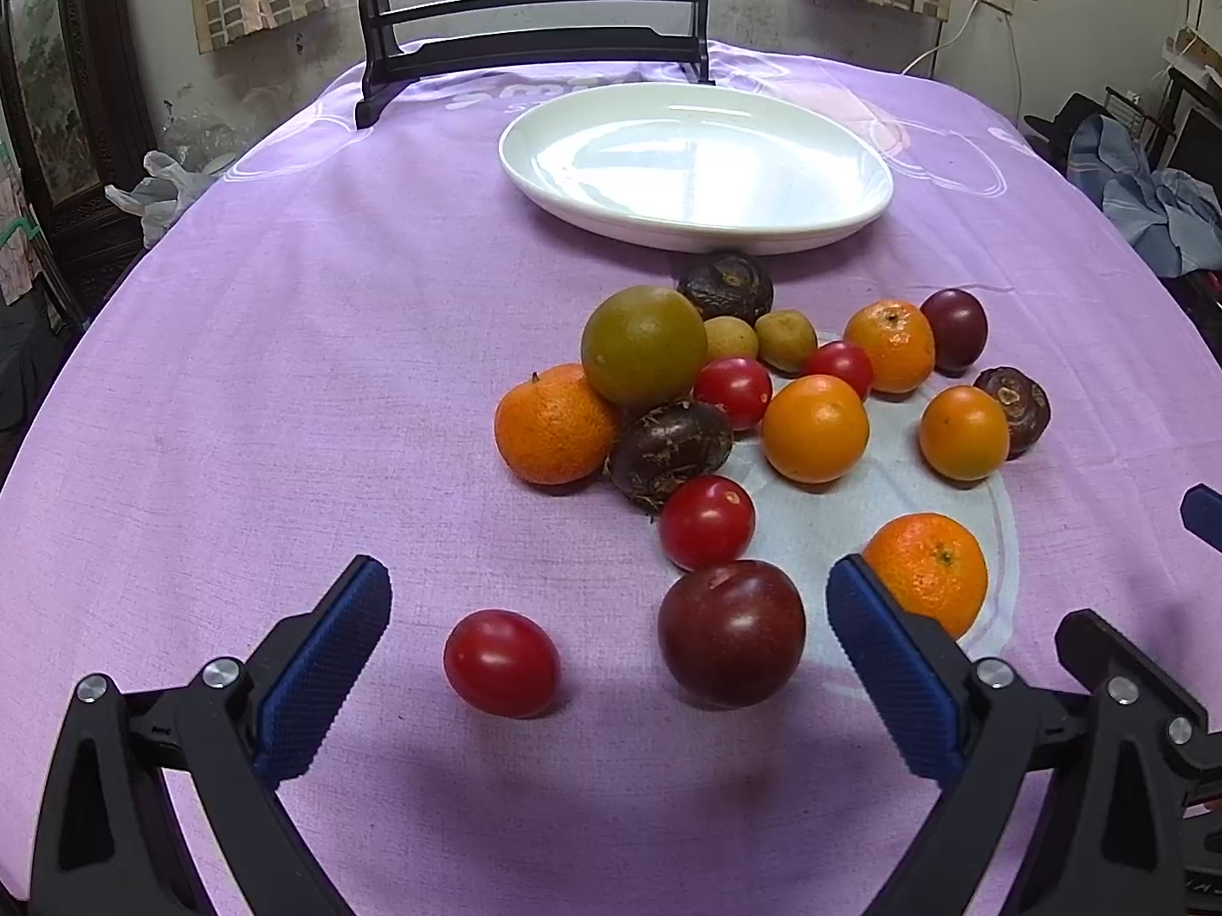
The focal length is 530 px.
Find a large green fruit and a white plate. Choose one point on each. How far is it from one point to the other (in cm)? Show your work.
Large green fruit: at (646, 341), depth ~ 15.1 cm
White plate: at (665, 165), depth ~ 33.1 cm
Difference across the image ~ 15.0 cm
Depth difference = 33.1 - 15.1 = 18.0 cm
Distance = sqrt(difference across the image**2 + depth difference**2) = sqrt(15.0**2 + 18.0**2) = 23.4 cm
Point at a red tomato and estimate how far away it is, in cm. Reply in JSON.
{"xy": [501, 661], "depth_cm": 12.4}
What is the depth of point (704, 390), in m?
0.189
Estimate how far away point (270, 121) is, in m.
0.987
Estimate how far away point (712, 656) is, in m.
0.119
